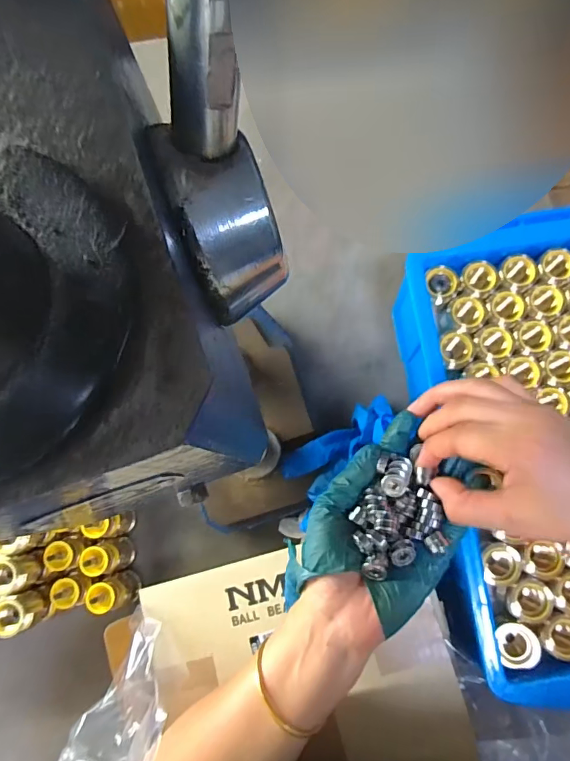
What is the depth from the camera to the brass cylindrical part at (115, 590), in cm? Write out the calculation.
Edge pixels: (83, 604), (140, 582)
Physical size across the view ≈ 5.6 cm
Size in pixels = √((140 - 83)² + (604 - 582)²) = 61 px
Focal length ≈ 440 px
Depth = focal length × physical size / size in pixels = 440 × 5.6 / 61 = 40.4 cm
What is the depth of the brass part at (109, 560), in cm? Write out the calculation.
Edge pixels: (78, 568), (133, 546)
Physical size across the view ≈ 5.5 cm
Size in pixels = √((133 - 78)² + (568 - 546)²) = 59 px
Depth = focal length × physical size / size in pixels = 440 × 5.5 / 59 = 41.0 cm
